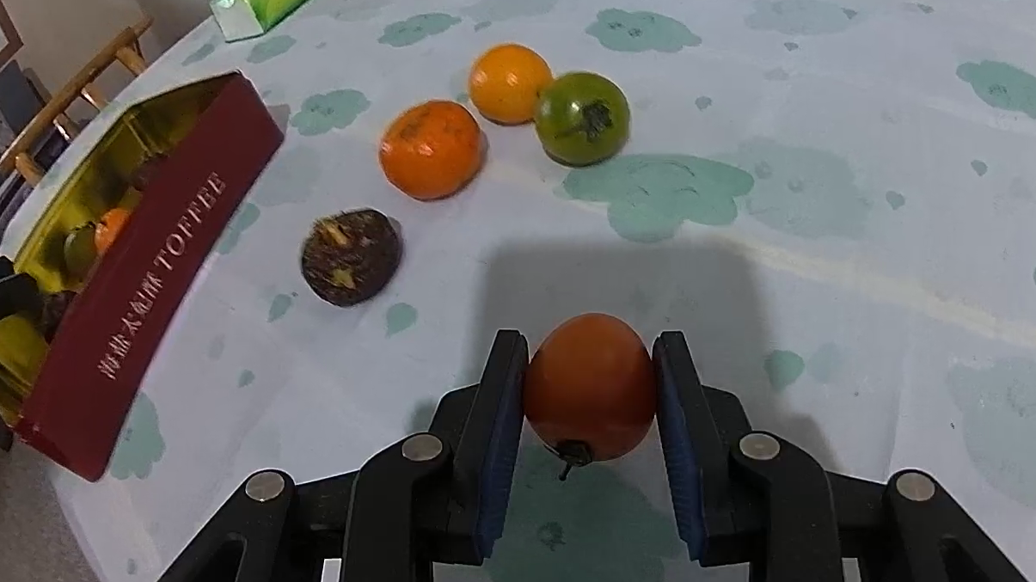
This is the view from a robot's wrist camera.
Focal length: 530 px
Operator: If the robot must leave behind whichever item appears nearer the top of the photo, which of the green tomato at pixel 581,110 or the orange-red tomato at pixel 591,382 does it take?
[a] the green tomato
[b] the orange-red tomato
Robot: b
Operator: Compared with panning left, does panning the camera right carry more or less chance of the small brown fruit at pixel 352,254 blocking the middle of the view?
[a] more
[b] less
Robot: b
Operator: Which thirds line could the small brown fruit at pixel 352,254 reach without crossing the centre of the frame: right or left?
[a] left
[b] right
Robot: a
